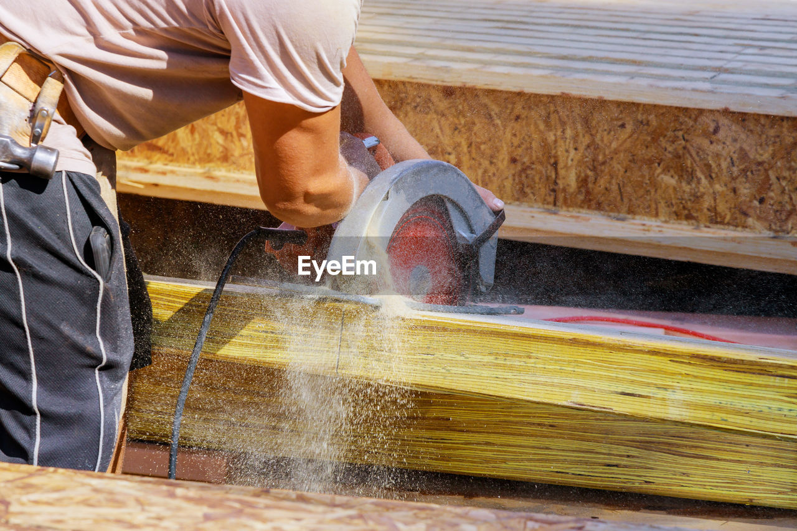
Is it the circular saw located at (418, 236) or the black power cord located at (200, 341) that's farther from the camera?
The circular saw
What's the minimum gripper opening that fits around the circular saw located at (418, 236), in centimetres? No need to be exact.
22 cm
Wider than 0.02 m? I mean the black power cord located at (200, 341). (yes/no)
No
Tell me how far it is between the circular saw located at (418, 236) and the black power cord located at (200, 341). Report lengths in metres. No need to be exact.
0.34 m
